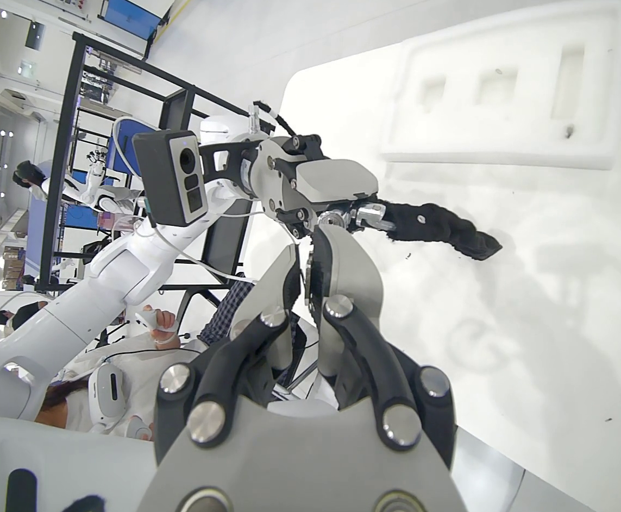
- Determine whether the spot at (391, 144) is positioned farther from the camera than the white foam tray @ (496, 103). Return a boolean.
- true
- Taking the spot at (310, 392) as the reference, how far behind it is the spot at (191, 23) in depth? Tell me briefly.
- Approximately 213.1 cm.
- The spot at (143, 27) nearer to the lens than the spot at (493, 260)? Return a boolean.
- false
